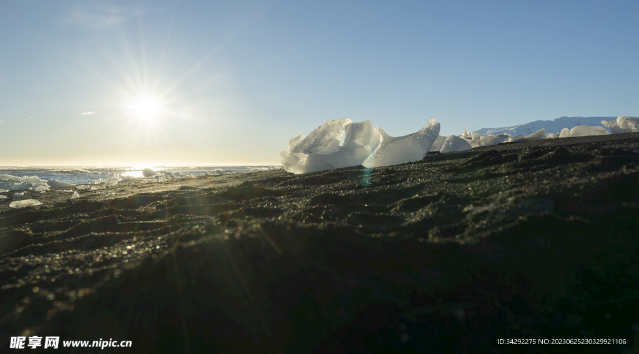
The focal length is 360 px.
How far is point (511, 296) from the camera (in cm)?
115.3
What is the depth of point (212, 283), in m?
1.23
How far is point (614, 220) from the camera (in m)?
1.26
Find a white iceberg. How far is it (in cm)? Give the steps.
Position in the image: (355, 147)
Opposite edges: (280, 154), (435, 138)
Size in pixels = sqrt((435 - 280)^2 + (154 - 138)^2) = 156 px
Actual size: about 140.0 cm
Depth = focal length * actual size / size in pixels = 360 * 140.0 / 156 = 323.1 cm
